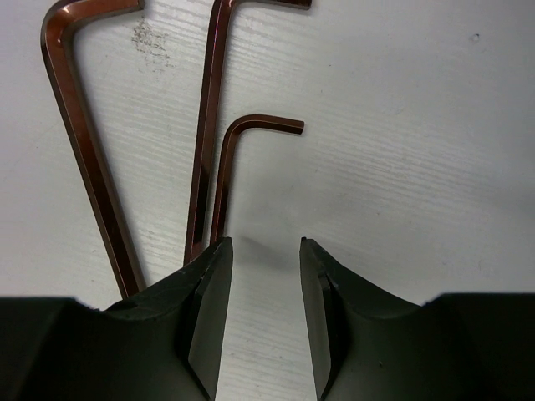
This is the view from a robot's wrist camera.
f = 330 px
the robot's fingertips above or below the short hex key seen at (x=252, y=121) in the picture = below
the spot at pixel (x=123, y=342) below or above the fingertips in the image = below
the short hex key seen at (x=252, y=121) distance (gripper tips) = 2.2in
